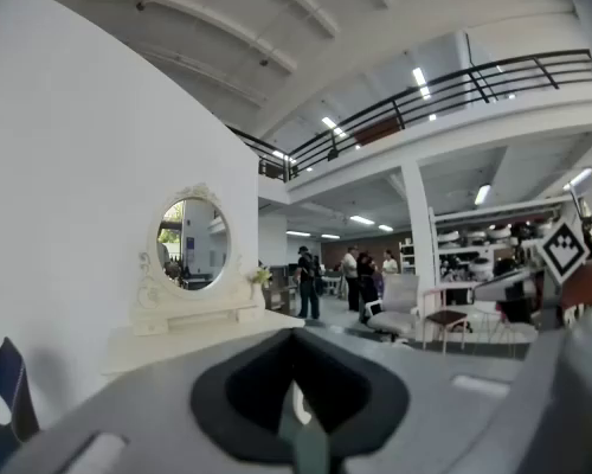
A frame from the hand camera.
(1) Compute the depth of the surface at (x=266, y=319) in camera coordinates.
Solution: 1.03 m
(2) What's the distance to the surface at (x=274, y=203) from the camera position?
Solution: 3.73 m
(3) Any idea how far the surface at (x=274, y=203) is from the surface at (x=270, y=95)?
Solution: 3.37 m
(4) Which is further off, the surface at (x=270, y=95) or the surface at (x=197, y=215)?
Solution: The surface at (x=270, y=95)
